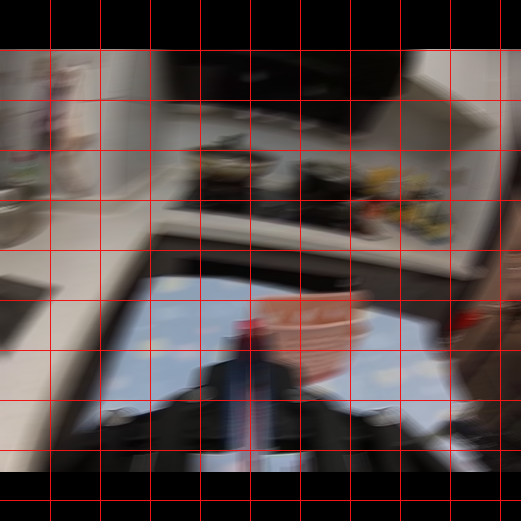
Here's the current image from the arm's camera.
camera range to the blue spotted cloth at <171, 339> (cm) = 43.4
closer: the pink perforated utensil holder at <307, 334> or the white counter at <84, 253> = pink perforated utensil holder
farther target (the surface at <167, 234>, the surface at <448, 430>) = surface at <167, 234>
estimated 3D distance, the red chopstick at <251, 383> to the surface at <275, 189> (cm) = 119.9
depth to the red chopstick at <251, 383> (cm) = 11.1
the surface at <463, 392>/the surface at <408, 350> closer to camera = surface at <408, 350>
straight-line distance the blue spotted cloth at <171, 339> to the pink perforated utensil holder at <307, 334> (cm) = 24.1
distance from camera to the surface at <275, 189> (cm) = 124.1
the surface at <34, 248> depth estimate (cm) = 48.8
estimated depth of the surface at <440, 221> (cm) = 109.7
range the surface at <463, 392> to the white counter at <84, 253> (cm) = 219.0
